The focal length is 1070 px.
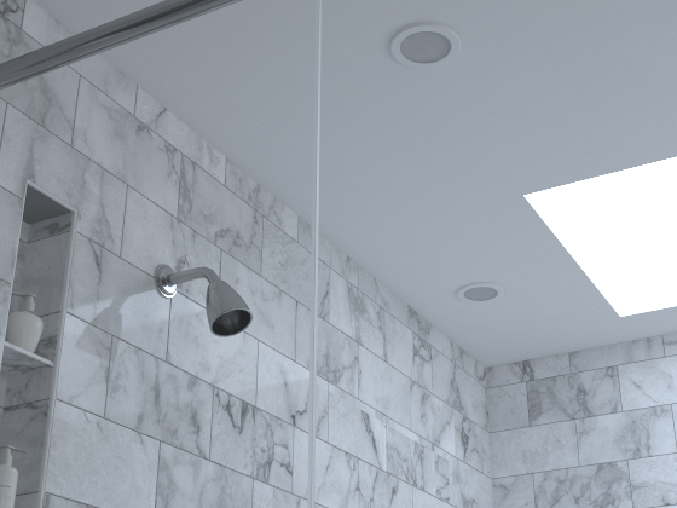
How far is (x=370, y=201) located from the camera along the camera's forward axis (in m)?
5.92

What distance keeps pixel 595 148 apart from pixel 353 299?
5.03 feet

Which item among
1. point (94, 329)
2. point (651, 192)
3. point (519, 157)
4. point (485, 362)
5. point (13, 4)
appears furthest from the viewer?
point (485, 362)

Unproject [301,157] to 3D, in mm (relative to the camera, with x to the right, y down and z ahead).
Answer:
(-200, -527, 5930)

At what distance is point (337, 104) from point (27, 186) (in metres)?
1.68

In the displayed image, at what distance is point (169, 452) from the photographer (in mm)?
4931

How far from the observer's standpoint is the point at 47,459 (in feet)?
15.7

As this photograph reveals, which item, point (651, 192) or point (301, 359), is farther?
point (301, 359)

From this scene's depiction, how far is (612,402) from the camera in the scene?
5871 mm

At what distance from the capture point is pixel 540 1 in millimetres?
5490

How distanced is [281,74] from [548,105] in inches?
57.1

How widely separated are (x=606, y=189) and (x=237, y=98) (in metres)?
3.60

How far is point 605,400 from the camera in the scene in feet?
19.3

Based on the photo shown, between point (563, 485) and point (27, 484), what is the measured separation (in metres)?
2.76

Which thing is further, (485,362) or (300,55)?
(485,362)

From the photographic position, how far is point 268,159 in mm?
5969

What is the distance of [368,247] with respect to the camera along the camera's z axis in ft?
19.7

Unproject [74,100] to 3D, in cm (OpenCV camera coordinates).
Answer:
(-142, -82, 592)

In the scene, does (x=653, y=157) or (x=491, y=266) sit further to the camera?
(x=491, y=266)

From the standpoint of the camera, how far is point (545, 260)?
584 centimetres

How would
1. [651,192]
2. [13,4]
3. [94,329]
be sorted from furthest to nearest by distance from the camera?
[94,329], [651,192], [13,4]

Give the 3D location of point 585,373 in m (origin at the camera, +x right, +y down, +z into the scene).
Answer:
(1.41, 0.68, 6.05)

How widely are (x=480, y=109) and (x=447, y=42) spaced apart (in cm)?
39
